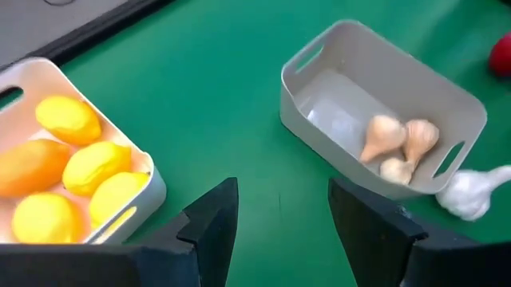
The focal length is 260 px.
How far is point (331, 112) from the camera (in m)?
0.353
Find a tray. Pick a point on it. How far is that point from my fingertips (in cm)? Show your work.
Where the fingertips would meet: pixel (281, 191), depth: about 11.0 cm
Tray: pixel (383, 104), depth: about 36.2 cm
Ahead = object depth - fingertip depth = 36.2 - 11.0 = 25.2 cm
Right of the fingertips: about 16.7 cm
Down from the fingertips: about -7.8 cm
Straight-line distance = sqrt(ahead^2 + right^2 + down^2) = sqrt(25.2^2 + 16.7^2 + (-7.8)^2) = 31.2 cm
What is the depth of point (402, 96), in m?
0.335
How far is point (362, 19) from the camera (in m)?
0.434
